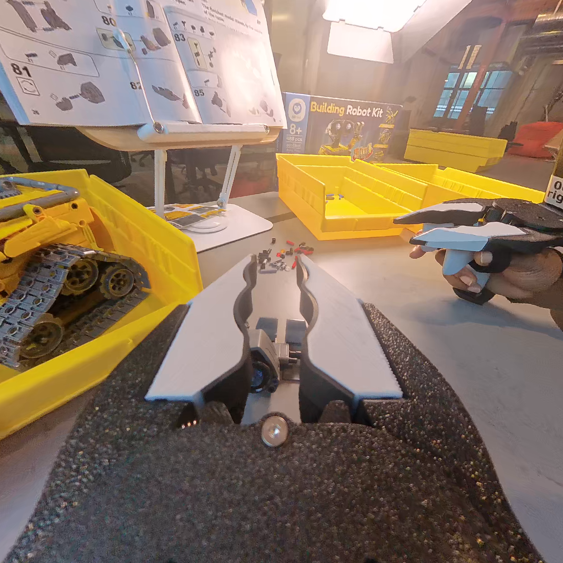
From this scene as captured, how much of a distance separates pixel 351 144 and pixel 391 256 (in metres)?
0.400

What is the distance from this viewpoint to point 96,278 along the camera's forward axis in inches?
8.94

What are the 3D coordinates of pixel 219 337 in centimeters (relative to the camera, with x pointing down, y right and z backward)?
(1.9, -2.1, -8.0)

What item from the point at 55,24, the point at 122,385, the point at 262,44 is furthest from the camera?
the point at 262,44

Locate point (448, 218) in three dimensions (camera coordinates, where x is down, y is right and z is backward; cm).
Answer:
(-7.5, 19.6, -27.8)

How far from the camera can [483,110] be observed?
2.426 m

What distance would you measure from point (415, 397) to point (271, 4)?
95.0 cm

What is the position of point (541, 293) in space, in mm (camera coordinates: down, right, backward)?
(15, 310, -282)

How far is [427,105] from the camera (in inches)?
85.76

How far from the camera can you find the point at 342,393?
2.57 inches

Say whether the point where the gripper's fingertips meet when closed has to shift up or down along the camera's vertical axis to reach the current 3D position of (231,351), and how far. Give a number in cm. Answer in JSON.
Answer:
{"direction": "down", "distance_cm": 3.7}

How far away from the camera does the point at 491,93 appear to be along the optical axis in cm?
422.3

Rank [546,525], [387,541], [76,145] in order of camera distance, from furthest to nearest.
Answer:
[76,145], [546,525], [387,541]

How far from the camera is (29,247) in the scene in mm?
173

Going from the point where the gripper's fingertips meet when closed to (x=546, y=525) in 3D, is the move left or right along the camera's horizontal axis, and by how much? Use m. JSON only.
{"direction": "right", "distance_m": 0.164}

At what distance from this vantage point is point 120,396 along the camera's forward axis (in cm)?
6.2

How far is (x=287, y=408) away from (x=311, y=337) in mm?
139

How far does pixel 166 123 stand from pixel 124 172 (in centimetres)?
187.8

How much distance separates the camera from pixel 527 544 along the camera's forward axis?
41 mm

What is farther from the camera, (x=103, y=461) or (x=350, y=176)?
(x=350, y=176)

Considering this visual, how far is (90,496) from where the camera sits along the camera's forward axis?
44 millimetres

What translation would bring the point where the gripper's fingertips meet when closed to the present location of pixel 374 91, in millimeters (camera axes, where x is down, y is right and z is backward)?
(-480, 243, -463)

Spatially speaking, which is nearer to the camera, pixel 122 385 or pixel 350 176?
pixel 122 385

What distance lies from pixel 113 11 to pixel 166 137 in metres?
0.120

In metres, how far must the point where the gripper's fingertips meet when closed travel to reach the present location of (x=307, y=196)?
0.330

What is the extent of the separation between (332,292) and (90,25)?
35.8cm

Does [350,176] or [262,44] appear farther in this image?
[350,176]
